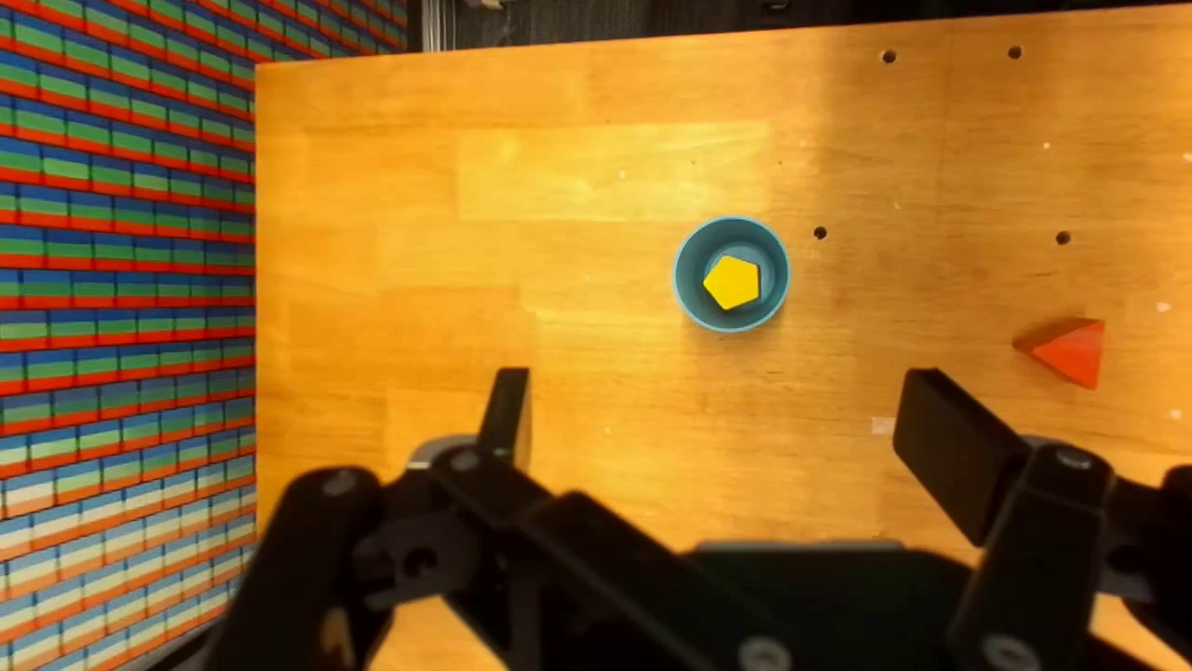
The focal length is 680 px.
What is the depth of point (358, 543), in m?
0.096
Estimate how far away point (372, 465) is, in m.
0.641
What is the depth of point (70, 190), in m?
0.632
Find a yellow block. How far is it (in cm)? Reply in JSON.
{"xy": [734, 278], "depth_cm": 49.0}
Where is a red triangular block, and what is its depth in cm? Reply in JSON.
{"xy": [1065, 346], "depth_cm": 44.2}
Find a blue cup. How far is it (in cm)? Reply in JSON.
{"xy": [734, 236], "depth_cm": 51.2}
